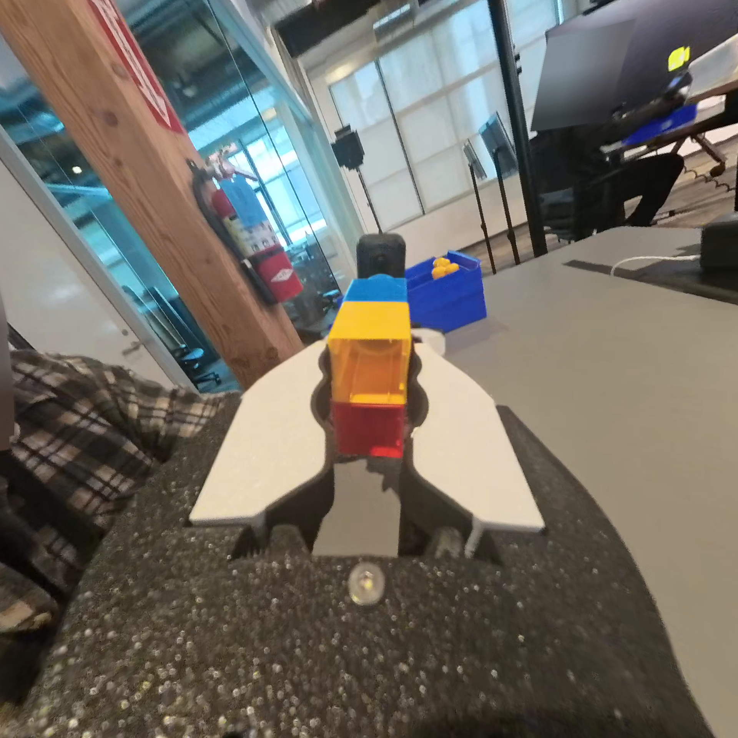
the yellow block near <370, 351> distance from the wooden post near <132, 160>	88.8 cm
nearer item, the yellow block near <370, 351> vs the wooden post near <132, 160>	the yellow block
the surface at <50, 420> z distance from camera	31.4 cm
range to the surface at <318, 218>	458.7 cm
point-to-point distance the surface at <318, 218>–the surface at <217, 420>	507.6 cm
